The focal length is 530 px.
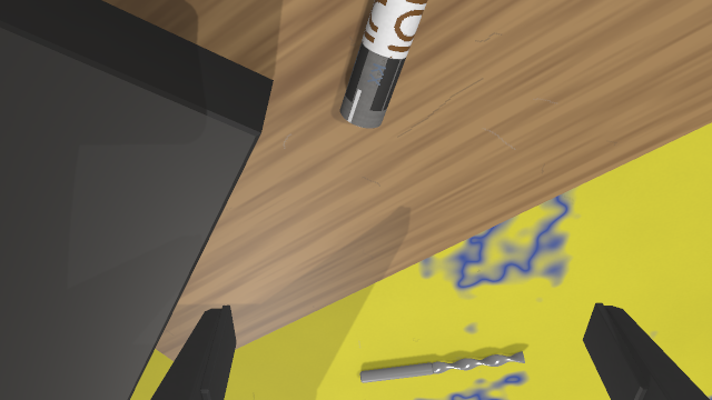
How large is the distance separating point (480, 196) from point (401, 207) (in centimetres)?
2.2

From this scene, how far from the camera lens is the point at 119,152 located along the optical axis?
10.8 centimetres

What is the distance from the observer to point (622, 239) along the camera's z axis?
0.165 meters

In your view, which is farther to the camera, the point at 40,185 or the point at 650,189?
the point at 650,189

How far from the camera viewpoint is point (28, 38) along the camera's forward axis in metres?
0.093

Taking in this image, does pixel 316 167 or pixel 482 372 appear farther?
pixel 482 372

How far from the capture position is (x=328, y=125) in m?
0.135

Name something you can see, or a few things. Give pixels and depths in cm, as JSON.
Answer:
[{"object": "battery", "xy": [381, 60], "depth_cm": 11.4}]

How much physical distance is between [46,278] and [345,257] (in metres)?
0.079

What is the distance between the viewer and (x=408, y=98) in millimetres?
131

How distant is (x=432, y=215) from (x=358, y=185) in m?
0.024

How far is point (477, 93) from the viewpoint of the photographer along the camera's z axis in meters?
0.131

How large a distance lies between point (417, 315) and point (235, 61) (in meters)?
0.105

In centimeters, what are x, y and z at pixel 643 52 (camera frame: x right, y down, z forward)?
(6.8, -3.5, 12.6)

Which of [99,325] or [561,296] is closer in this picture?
[99,325]

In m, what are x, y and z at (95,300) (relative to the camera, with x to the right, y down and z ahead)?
(-0.065, 0.025, 0.133)

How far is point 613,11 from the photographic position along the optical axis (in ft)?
0.392

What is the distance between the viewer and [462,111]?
0.439 ft
